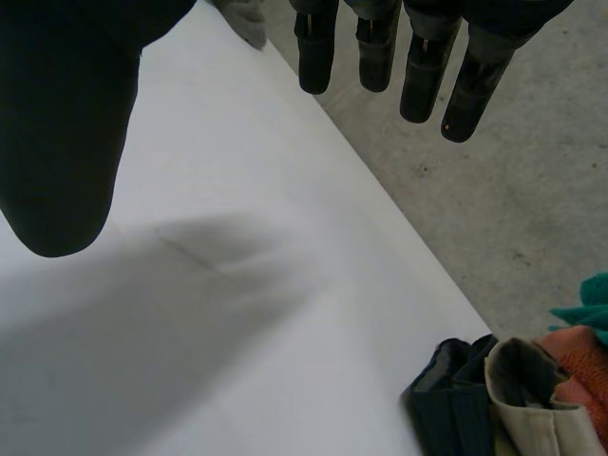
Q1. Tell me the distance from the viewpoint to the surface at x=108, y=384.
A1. 15 cm.

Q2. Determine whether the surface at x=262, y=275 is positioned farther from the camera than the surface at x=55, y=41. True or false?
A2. True.

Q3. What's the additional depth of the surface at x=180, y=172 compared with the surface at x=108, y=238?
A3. 8 cm.

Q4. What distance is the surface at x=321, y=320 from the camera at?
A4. 28 cm.

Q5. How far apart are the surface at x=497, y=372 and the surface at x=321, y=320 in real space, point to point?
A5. 16 cm.

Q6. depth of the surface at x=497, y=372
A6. 31 cm.

